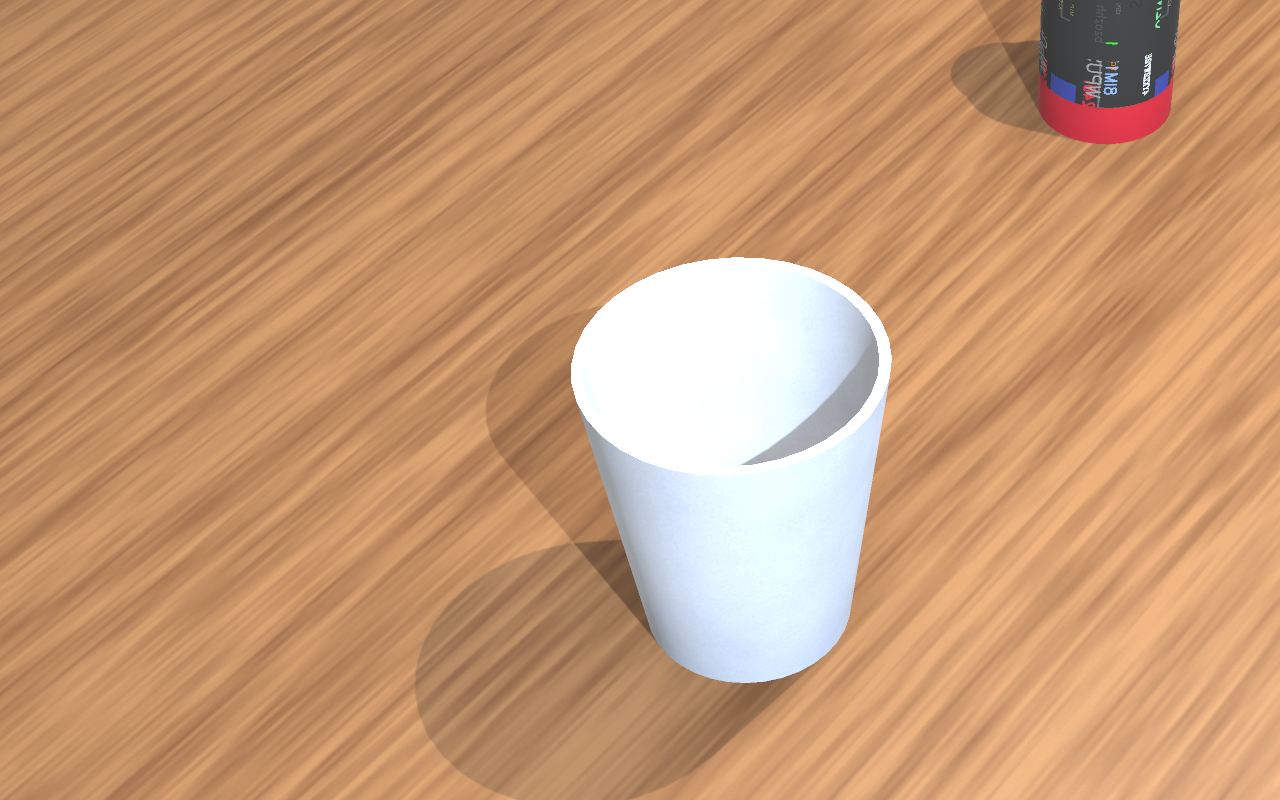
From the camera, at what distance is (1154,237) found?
78.6 cm

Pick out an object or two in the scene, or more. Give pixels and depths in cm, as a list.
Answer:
- cup (729,400): 67.7 cm

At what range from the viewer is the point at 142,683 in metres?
0.684

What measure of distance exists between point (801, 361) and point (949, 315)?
0.388ft

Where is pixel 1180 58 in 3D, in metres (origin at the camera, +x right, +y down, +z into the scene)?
(0.186, -0.118, 0.853)

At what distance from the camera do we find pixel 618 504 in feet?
2.073

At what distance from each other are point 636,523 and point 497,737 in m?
0.076

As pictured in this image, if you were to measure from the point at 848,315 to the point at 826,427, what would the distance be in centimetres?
4.1

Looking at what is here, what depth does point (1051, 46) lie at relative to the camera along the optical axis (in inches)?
31.89

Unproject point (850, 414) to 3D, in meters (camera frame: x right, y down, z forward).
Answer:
(0.056, 0.004, 0.654)

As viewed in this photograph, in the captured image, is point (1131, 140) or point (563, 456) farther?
point (1131, 140)

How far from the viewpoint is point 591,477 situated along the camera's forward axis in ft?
2.390

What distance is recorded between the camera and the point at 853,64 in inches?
34.09

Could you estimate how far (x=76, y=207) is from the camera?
84.2cm

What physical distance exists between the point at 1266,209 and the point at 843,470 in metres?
0.247

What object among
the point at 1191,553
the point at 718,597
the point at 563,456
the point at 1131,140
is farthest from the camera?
the point at 1131,140

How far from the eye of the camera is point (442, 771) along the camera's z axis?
2.144 feet

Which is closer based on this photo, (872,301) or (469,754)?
(469,754)
